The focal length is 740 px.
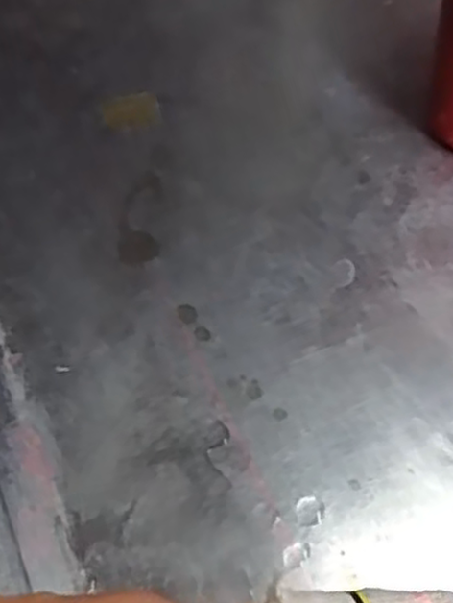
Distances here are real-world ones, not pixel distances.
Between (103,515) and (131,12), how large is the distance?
1.297 feet

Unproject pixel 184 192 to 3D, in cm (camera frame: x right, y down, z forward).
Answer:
(-2.4, -6.5, 44.1)

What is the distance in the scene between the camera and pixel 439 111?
0.446 metres

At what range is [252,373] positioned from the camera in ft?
1.203

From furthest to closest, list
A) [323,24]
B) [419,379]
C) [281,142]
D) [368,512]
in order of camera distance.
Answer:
1. [323,24]
2. [281,142]
3. [419,379]
4. [368,512]

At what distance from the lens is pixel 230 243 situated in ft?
1.377

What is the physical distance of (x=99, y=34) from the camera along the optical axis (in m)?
0.556

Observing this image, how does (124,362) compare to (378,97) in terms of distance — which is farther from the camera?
(378,97)

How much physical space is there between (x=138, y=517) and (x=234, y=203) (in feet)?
0.631

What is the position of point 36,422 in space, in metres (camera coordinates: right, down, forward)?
(-0.090, 0.057, 0.358)

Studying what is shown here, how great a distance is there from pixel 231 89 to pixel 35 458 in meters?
0.293

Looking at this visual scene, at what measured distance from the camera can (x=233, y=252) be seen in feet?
1.364

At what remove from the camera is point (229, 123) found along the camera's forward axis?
490mm

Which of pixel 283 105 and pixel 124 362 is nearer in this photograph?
pixel 124 362

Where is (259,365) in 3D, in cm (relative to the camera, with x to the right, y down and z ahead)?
(1.7, 3.2, 37.0)

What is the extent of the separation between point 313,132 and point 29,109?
0.189 meters

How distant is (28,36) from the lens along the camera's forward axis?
0.555 metres

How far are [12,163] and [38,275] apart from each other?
0.310ft

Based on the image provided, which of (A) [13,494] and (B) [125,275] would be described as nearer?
(A) [13,494]

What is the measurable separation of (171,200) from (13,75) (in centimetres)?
16.8

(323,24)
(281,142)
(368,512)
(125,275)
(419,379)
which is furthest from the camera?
(323,24)

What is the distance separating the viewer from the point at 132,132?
48.4cm

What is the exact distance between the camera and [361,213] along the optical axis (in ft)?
1.389
